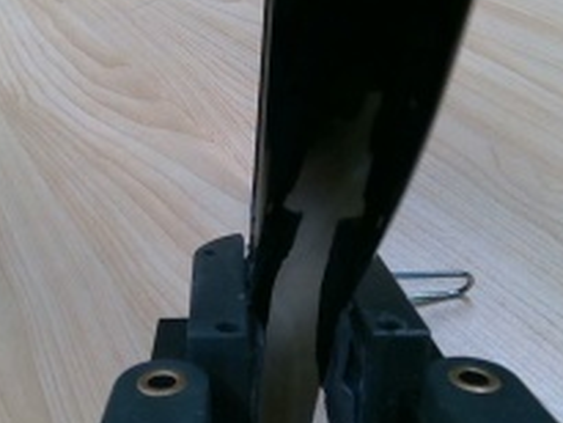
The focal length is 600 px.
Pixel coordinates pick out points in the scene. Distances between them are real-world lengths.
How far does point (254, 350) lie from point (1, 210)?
26.4cm

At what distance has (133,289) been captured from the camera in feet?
0.827

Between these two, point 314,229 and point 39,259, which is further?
point 39,259

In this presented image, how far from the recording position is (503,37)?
1.152 ft

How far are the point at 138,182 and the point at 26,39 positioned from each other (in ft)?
0.670

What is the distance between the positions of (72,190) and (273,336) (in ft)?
0.819

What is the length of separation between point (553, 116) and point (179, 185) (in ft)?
0.598

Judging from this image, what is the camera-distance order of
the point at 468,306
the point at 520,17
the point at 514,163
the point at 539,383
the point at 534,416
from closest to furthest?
the point at 534,416 → the point at 539,383 → the point at 468,306 → the point at 514,163 → the point at 520,17

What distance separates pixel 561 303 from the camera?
0.741 feet

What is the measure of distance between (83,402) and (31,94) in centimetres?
23.4

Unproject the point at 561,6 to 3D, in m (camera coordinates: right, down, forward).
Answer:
(0.160, -0.118, 0.364)

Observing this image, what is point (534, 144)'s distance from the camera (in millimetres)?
286

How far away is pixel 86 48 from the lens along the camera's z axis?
1.337ft

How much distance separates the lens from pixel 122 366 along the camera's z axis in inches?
8.88

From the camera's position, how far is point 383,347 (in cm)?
7.5

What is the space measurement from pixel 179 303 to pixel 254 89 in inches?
5.93

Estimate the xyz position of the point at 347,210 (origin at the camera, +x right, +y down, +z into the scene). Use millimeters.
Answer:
(7, 0, 66)

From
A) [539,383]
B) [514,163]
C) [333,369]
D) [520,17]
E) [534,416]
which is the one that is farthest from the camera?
[520,17]

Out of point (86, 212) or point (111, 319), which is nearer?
point (111, 319)

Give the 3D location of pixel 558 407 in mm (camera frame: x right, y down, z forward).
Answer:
(89, 64, 198)

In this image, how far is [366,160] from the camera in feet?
0.200

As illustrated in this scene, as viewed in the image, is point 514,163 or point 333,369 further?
point 514,163

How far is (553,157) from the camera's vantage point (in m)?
0.279
